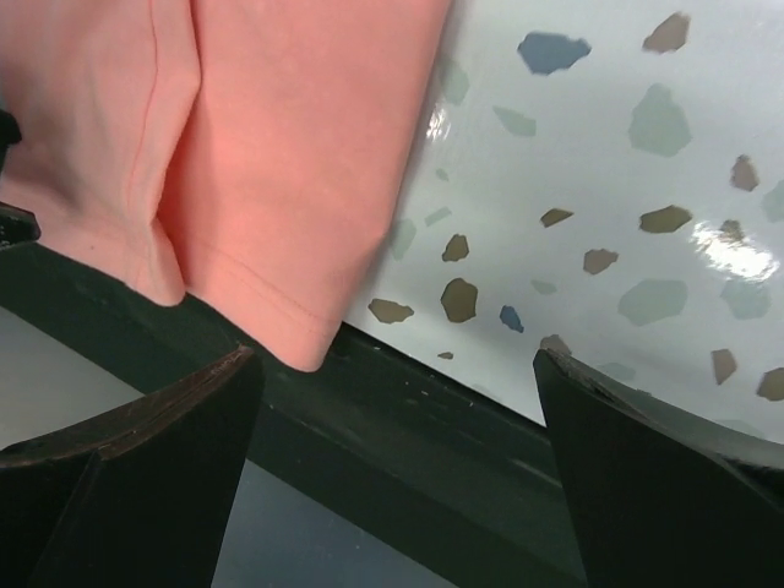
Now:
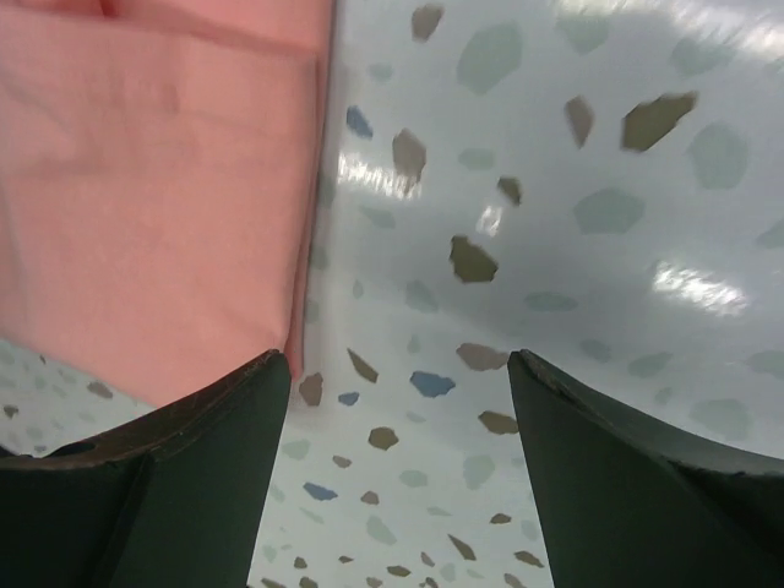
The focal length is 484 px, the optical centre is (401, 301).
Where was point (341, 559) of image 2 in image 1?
[545, 219]
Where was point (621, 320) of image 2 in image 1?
out of view
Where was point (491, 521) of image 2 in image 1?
out of view
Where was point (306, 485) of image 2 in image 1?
[526, 42]
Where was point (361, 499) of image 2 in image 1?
[646, 43]
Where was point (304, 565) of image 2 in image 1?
[463, 252]
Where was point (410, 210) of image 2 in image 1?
out of view
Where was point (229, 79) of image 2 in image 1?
out of view
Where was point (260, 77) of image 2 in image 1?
out of view
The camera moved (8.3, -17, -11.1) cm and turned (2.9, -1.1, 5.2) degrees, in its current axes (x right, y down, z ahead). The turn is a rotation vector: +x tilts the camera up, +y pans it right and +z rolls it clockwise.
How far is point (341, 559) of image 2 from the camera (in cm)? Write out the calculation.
Same point in image 1: (545, 219)
Lens distortion: small
Corrected for the turn = (545, 219) rotated by (-2.9, 1.1, -5.2) degrees = (547, 231)
Disparity in y = 231 - 559 = -328 px
Pixels from centre = 231 - 301 = -70 px
Depth = (focal length · move down - pixels from centre · move ahead) / disparity = (484 · (-17) - (-70) · (-11.1)) / (-328) = (-8228 - 777) / (-328) = -9005 / (-328) = 27.5 cm
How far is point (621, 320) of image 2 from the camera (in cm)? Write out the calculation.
Same point in image 1: out of view, so can't triangulate
Depth ≈ 15.9 cm
